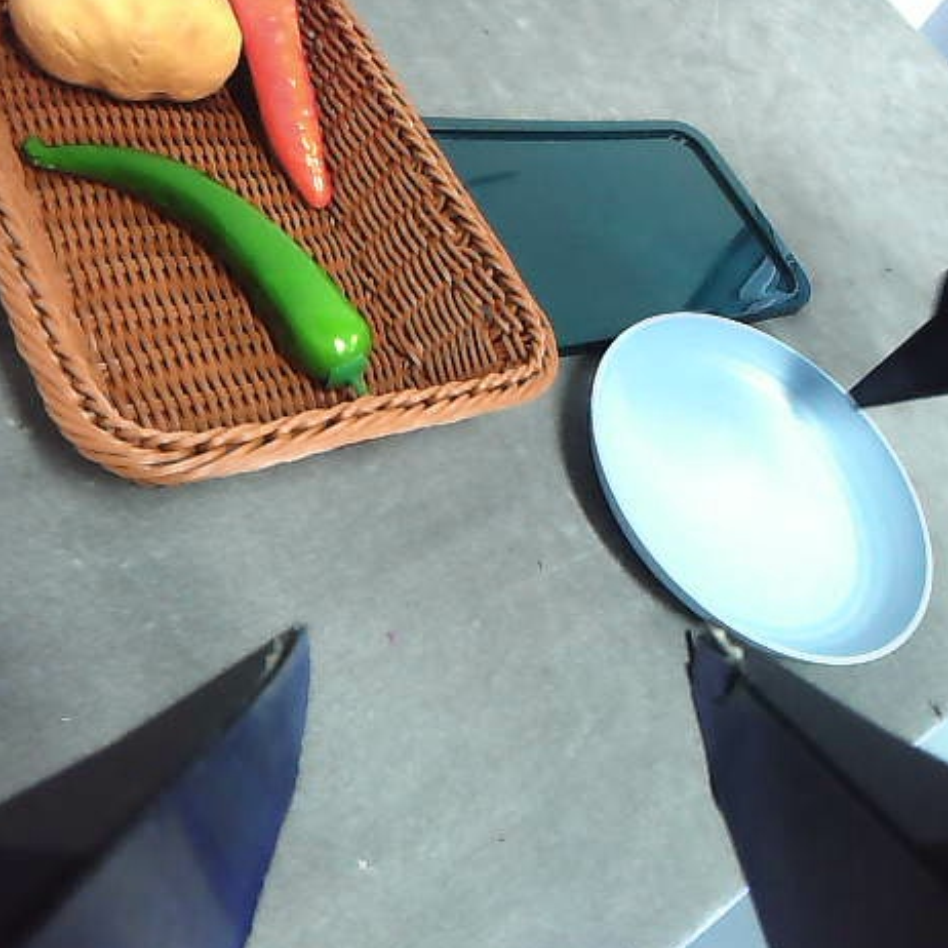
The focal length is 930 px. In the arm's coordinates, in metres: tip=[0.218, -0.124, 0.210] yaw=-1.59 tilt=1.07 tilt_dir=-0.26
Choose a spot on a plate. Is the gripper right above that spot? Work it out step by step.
Plate: pixel (764, 497)
Spot straight below the gripper: (247, 939)
Offset right in the picture ≈ 0.225 m
Offset up in the picture ≈ 0.219 m
Picture right, in the arm's axes = (cos(yaw), sin(yaw)) = (cos(-1.59), sin(-1.59)) = (-0.019, -1.000)
Picture up, in the arm's axes = (-sin(yaw), cos(yaw)) = (1.000, -0.019)
Move = offset right × picture right + offset up × picture up = 0.225 × (-0.019, -1.000) + 0.219 × (1.000, -0.019) = (0.215, -0.229) m
Target = tip + move = (0.218, -0.124) + (0.215, -0.229) = (0.433, -0.353) m
Distance to move = √(0.215² + (-0.229)²) = 0.314 m
Lined up (within 0.02 m)? 0.314 ≥ 0.02, so no
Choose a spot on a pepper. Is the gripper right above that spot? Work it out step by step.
Pepper: pixel (321, 327)
Spot straight below the gripper: (247, 939)
Offset right in the picture ≈ -0.015 m, ignoring height (the point only appears right of the landing spot because of the viewpoint)
Offset up in the picture ≈ 0.204 m
Picture right, in the arm's axes = (cos(yaw), sin(yaw)) = (cos(-1.59), sin(-1.59)) = (-0.019, -1.000)
Picture up, in the arm's axes = (-sin(yaw), cos(yaw)) = (1.000, -0.019)
Move = offset right × picture right + offset up × picture up = -0.015 × (-0.019, -1.000) + 0.204 × (1.000, -0.019) = (0.204, 0.011) m
Target = tip + move = (0.218, -0.124) + (0.204, 0.011) = (0.422, -0.113) m
Distance to move = √(0.204² + 0.011²) = 0.204 m
Lined up (within 0.02 m)? 0.204 ≥ 0.02, so no
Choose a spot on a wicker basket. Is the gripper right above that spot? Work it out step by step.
Wicker basket: pixel (163, 374)
Spot straight below the gripper: (247, 939)
Offset right in the picture ≈ -0.067 m
Offset up in the picture ≈ 0.185 m
Picture right, in the arm's axes = (cos(yaw), sin(yaw)) = (cos(-1.59), sin(-1.59)) = (-0.019, -1.000)
Picture up, in the arm's axes = (-sin(yaw), cos(yaw)) = (1.000, -0.019)
Move = offset right × picture right + offset up × picture up = -0.067 × (-0.019, -1.000) + 0.185 × (1.000, -0.019) = (0.186, 0.063) m
Target = tip + move = (0.218, -0.124) + (0.186, 0.063) = (0.404, -0.061) m
Distance to move = √(0.186² + 0.063²) = 0.196 m
Lined up (within 0.02 m)? 0.196 ≥ 0.02, so no
